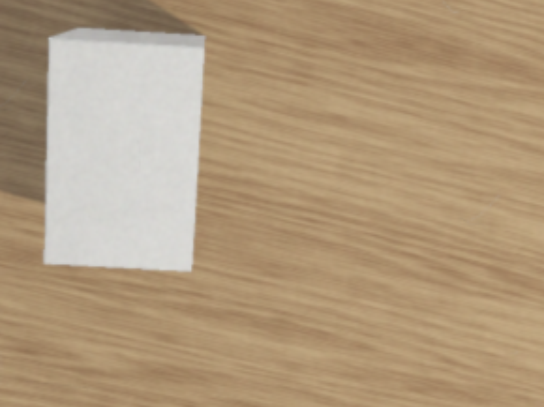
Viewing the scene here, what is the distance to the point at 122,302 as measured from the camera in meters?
0.469

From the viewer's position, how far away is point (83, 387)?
47.9 cm

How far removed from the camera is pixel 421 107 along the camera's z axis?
0.455 m

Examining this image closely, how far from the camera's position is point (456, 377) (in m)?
0.491

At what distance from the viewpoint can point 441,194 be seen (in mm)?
467

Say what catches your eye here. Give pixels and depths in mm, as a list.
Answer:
- box (122, 149): 364 mm
